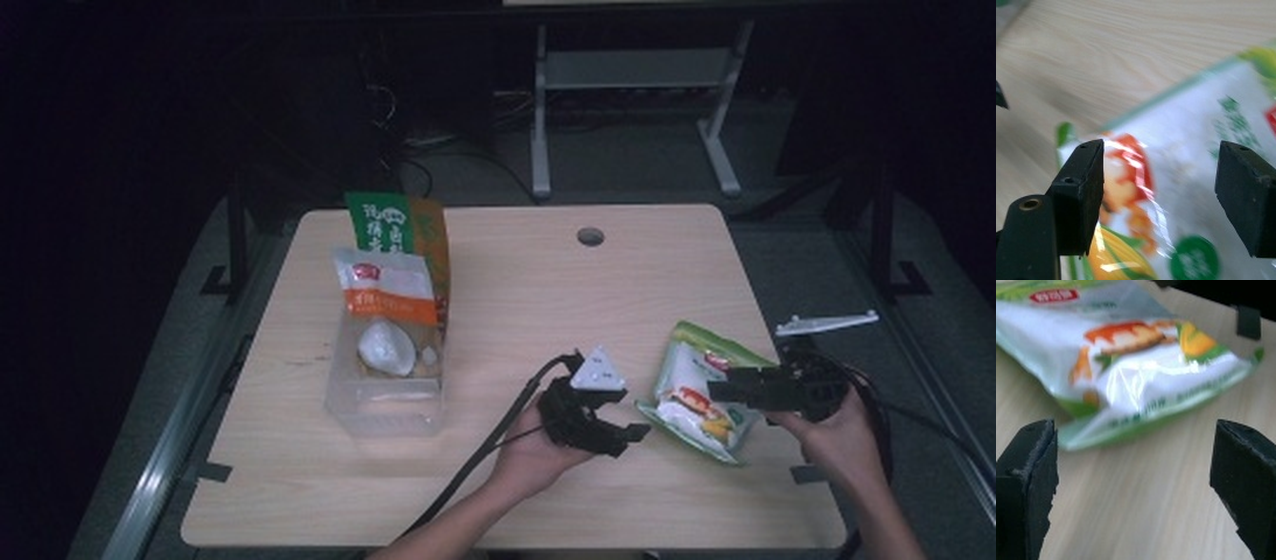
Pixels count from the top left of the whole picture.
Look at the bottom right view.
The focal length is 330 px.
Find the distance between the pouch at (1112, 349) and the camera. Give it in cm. 16.4 cm.
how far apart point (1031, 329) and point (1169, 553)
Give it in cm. 14.3 cm.
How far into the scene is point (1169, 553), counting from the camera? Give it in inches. 6.4 in.
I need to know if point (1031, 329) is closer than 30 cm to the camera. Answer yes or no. Yes.
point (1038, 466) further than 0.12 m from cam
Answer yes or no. No.
